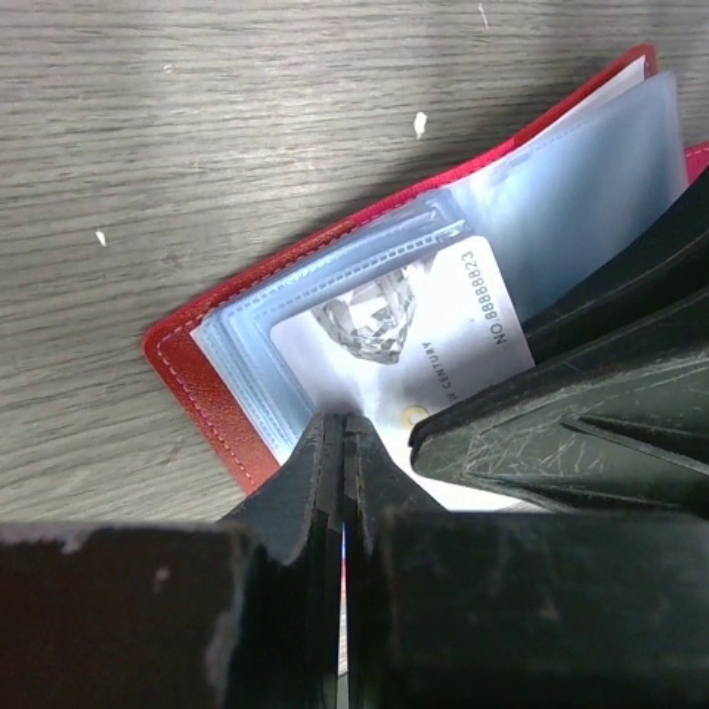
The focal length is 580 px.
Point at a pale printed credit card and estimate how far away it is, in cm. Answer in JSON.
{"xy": [418, 338], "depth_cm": 13.8}
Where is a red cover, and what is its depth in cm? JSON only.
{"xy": [172, 350], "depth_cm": 13.6}
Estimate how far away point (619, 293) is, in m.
0.133
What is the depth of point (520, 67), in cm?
15.1
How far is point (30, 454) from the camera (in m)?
0.131
